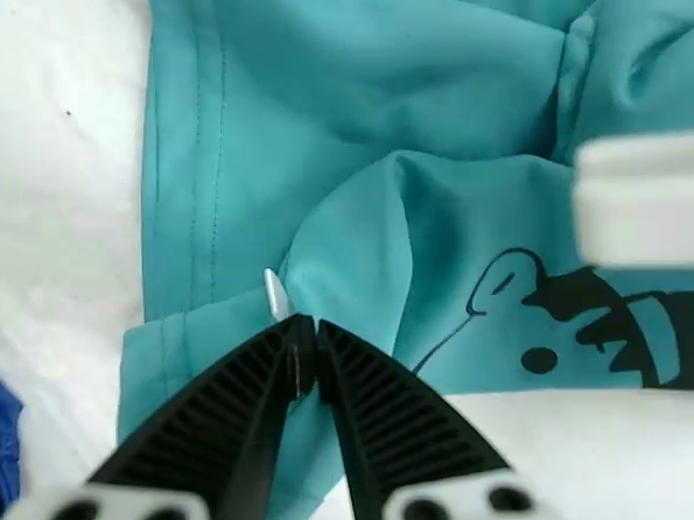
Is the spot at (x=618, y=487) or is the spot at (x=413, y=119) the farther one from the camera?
spot at (x=618, y=487)
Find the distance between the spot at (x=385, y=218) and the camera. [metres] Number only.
0.154
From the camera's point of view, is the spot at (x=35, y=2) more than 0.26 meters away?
No.
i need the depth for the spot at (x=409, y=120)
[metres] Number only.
0.157
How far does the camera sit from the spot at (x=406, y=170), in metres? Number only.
0.155
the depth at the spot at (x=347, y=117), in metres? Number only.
0.161
